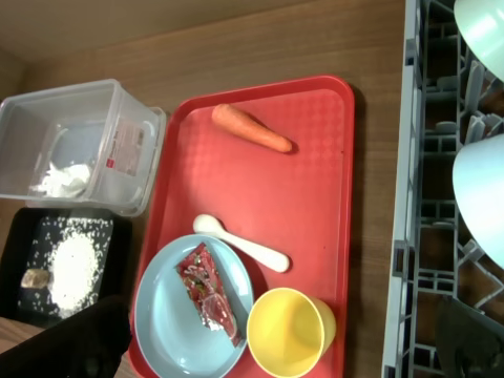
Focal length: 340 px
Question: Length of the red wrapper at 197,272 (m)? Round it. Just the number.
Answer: 0.13

